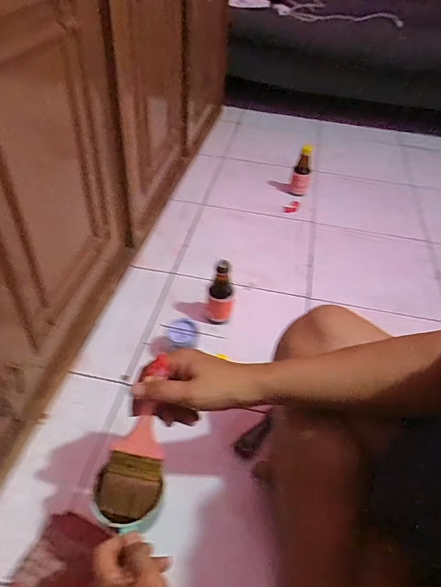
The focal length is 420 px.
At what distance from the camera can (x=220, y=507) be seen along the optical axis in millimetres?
589

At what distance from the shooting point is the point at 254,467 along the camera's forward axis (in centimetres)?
61.9

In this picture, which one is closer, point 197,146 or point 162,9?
point 162,9

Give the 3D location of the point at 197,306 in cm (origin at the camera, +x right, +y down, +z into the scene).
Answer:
(-4.8, 2.5, 84.6)

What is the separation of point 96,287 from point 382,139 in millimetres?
1379

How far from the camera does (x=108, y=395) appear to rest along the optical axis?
69.5cm

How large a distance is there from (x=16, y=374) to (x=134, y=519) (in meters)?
0.261

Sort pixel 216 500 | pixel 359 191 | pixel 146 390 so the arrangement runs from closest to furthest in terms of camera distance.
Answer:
pixel 146 390, pixel 216 500, pixel 359 191

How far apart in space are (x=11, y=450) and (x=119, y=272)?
42.3cm

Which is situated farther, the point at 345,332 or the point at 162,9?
the point at 162,9

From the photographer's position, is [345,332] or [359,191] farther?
[359,191]

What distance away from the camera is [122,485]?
0.451m

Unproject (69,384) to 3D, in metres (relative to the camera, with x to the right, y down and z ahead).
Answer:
(-0.251, 0.151, 0.693)

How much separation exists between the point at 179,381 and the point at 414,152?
1.524m

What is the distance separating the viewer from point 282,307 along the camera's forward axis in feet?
2.848

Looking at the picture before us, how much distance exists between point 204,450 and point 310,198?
2.677ft

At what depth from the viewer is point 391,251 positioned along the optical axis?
108.2 cm

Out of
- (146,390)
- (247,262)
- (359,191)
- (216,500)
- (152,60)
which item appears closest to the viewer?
(146,390)

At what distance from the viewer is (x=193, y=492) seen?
595 millimetres

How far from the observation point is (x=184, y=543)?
55.2 cm

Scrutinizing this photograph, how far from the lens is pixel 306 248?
1.038 metres

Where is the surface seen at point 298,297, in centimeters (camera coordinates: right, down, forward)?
(17.1, 0.9, 90.9)

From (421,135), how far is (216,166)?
0.960 m
